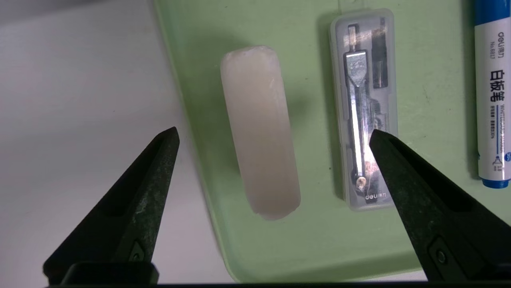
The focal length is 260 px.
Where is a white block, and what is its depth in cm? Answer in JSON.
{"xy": [252, 83], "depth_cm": 11.1}
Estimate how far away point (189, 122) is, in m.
0.177
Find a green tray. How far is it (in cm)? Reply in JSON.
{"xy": [330, 243], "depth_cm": 19.5}
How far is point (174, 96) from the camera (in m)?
0.174
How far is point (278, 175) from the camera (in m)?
0.122
